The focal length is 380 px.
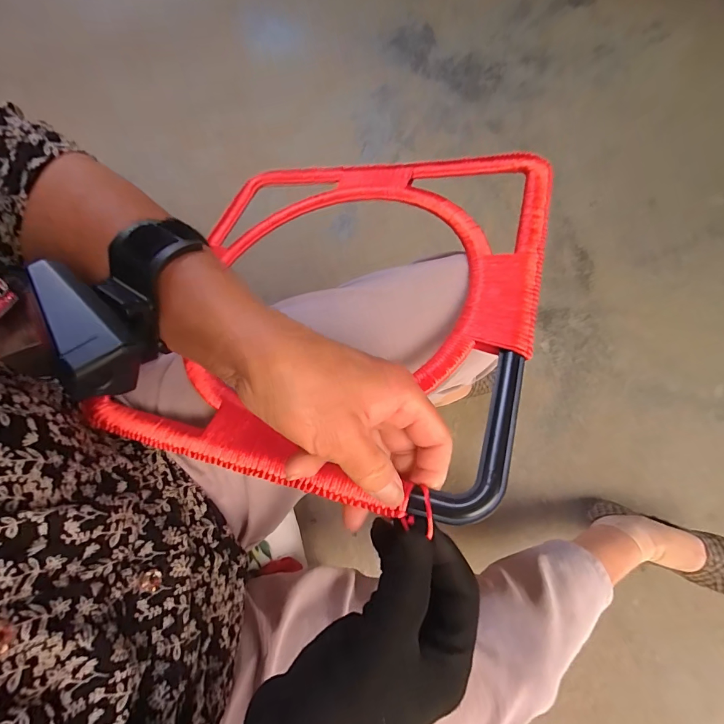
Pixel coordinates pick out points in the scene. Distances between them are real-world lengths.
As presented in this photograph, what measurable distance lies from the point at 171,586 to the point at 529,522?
2.255 feet

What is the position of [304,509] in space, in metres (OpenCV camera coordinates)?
(-0.113, 0.288, 0.750)

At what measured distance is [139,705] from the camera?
217 millimetres

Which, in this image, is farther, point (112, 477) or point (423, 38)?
point (423, 38)

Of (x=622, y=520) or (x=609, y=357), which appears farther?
(x=609, y=357)

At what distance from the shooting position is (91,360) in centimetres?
16.6

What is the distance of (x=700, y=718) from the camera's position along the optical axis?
2.136 feet

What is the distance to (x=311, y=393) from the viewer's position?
178 mm

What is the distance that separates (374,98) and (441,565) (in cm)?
125.7

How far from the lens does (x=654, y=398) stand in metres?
0.78

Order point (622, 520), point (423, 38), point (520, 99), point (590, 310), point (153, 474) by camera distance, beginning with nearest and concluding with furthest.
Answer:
point (153, 474) < point (622, 520) < point (590, 310) < point (520, 99) < point (423, 38)

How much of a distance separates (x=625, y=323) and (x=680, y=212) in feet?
1.06

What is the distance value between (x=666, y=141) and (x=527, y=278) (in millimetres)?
1052

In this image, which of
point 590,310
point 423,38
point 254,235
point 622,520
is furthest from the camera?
point 423,38

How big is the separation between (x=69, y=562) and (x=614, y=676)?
900 millimetres

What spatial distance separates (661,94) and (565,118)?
0.25 meters

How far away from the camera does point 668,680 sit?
2.201 ft

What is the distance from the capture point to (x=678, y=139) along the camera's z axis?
96.4 cm

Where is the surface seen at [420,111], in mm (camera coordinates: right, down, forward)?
(168, -716, 1095)

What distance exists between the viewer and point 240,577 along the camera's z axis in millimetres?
295

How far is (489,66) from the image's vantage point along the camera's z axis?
107.3 centimetres

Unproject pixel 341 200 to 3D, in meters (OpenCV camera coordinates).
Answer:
(-0.022, -0.172, 0.406)

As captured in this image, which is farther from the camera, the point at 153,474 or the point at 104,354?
the point at 153,474
